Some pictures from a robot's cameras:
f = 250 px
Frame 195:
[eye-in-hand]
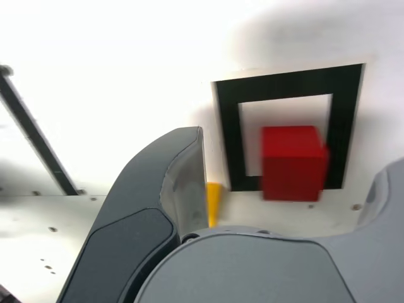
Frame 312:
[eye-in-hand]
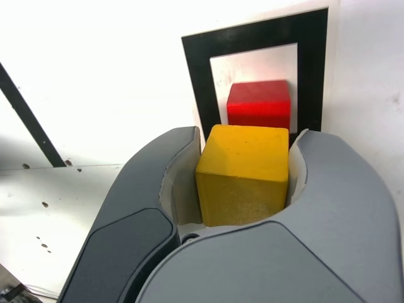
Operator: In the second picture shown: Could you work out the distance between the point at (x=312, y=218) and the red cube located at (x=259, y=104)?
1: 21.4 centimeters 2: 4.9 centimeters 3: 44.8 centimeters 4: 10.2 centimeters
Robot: 4: 10.2 centimeters
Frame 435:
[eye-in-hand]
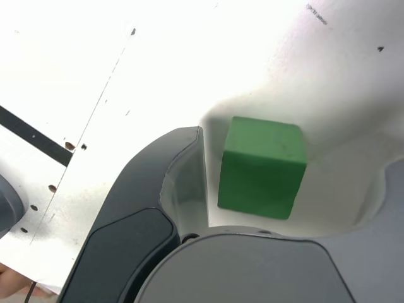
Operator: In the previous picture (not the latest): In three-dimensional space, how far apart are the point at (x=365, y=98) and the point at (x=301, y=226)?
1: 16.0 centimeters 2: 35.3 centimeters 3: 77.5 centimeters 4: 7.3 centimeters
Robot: 1: 16.0 centimeters
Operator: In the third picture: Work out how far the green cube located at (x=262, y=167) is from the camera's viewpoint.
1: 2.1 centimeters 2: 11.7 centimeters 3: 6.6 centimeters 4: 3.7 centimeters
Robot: 2: 11.7 centimeters
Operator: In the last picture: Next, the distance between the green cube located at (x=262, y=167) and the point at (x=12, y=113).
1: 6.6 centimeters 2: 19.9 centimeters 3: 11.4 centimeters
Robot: 2: 19.9 centimeters
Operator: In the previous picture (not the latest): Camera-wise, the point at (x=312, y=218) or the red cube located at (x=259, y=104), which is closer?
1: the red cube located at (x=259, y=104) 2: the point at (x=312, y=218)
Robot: 2: the point at (x=312, y=218)
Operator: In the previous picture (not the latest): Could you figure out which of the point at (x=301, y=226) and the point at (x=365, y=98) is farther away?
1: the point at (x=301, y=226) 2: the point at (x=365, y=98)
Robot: 2: the point at (x=365, y=98)
